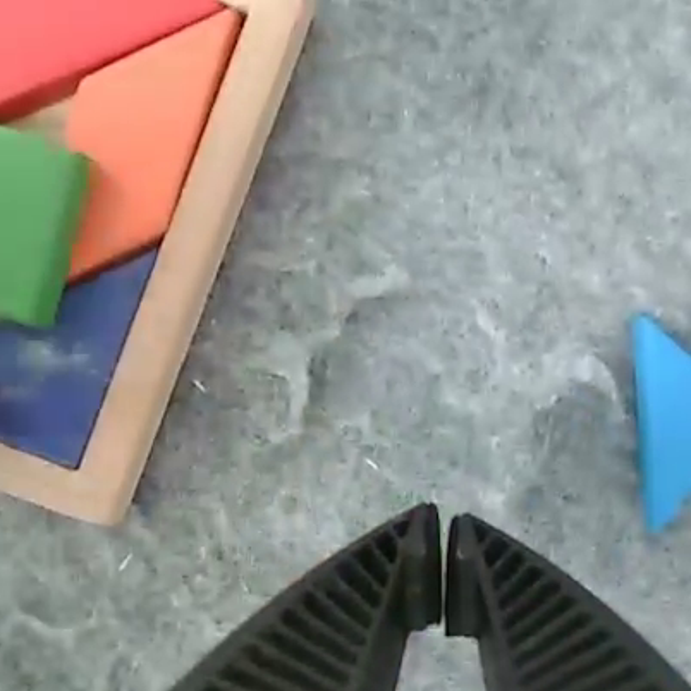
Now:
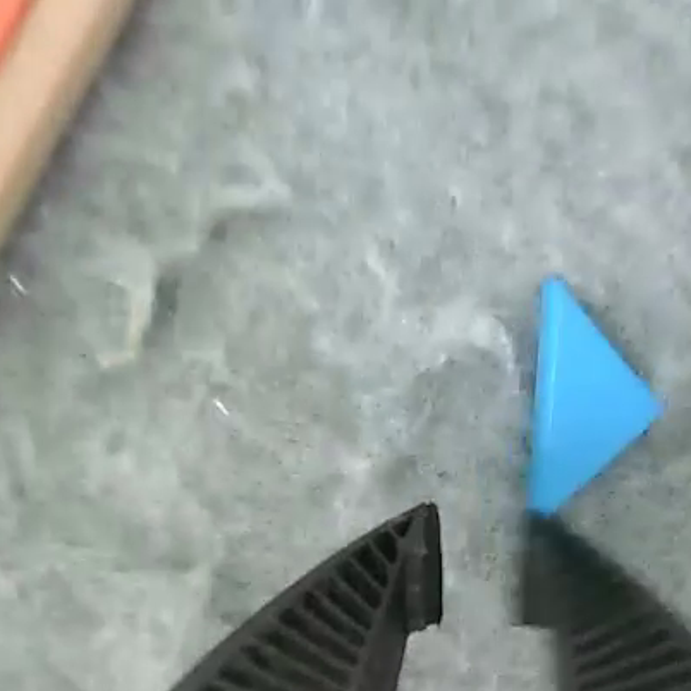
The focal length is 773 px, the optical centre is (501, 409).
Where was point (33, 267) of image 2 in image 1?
[209, 369]
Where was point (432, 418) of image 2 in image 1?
[550, 450]
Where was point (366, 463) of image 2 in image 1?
[500, 496]
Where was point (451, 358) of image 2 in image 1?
[561, 395]
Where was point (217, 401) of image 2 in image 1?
[368, 459]
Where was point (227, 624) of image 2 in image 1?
hidden
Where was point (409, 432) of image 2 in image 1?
[534, 464]
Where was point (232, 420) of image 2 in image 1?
[383, 473]
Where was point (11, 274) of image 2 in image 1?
[193, 377]
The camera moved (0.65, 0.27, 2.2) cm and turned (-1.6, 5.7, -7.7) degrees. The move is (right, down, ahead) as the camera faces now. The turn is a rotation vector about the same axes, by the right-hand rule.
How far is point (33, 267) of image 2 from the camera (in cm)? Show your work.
Match in image 1: (209, 369)
Lens distortion: small
With the camera's turn undone = (209, 369) rotated by (1.6, -5.7, 7.7) degrees = (127, 299)
Parallax in x = 127 - 33 = 94 px
Pixels from centre = 127 - 501 = -374 px
Depth = (focal length × move right - pixels from centre × move ahead) / parallax = (773 × 0.65 - (-374) × 2.2) / 94 = (502.45 - (-822.8)) / 94 = 1325.25 / 94 = 14.1 cm
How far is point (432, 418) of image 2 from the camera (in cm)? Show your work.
Match in image 1: (550, 450)
Lens distortion: small
With the camera's turn undone = (550, 450) rotated by (1.6, -5.7, 7.7) degrees = (469, 429)
Parallax in x = 469 - 432 = 37 px
Pixels from centre = 469 - 501 = -32 px
Depth = (focal length × move right - pixels from centre × move ahead) / parallax = (773 × 0.65 - (-32) × 2.2) / 37 = (502.45 - (-70.4)) / 37 = 572.85 / 37 = 15.5 cm
